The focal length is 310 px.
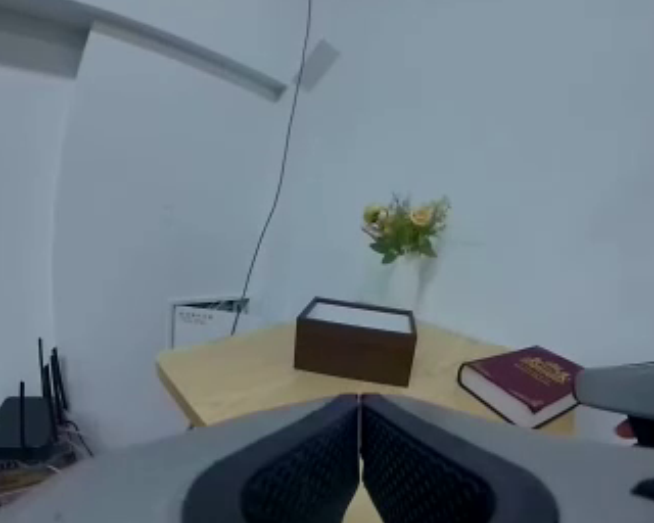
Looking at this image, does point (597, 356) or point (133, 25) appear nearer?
point (597, 356)

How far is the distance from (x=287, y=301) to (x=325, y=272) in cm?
23.1

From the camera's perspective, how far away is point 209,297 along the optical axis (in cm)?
102.6

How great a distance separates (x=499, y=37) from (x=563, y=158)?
1.222 feet

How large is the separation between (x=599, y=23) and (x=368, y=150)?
2.337 ft

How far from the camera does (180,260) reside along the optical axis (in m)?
0.935

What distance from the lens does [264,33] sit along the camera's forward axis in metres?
0.903

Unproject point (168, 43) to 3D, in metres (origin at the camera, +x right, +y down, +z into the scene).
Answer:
(-0.477, -0.629, 0.741)

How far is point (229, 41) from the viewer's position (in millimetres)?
831

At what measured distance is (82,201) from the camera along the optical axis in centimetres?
69.1

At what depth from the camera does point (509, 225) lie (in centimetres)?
63.9

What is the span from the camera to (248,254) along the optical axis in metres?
1.119

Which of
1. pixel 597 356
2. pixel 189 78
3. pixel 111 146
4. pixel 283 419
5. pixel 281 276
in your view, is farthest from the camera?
pixel 281 276

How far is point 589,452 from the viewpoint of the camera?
0.051 meters

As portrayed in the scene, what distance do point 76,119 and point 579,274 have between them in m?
1.242

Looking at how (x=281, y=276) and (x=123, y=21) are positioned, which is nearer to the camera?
(x=123, y=21)

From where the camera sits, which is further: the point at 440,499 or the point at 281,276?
the point at 281,276

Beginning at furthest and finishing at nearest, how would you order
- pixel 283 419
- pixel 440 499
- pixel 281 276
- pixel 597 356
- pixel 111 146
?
pixel 281 276
pixel 111 146
pixel 597 356
pixel 283 419
pixel 440 499

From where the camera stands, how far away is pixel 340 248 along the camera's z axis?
3.239 feet

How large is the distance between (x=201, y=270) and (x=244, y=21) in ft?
2.746

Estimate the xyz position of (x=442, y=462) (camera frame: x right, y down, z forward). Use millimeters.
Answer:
(26, 48, 63)

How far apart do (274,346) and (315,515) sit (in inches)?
21.33

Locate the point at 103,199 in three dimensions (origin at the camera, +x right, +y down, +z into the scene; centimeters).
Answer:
(-60.1, -16.0, 72.9)
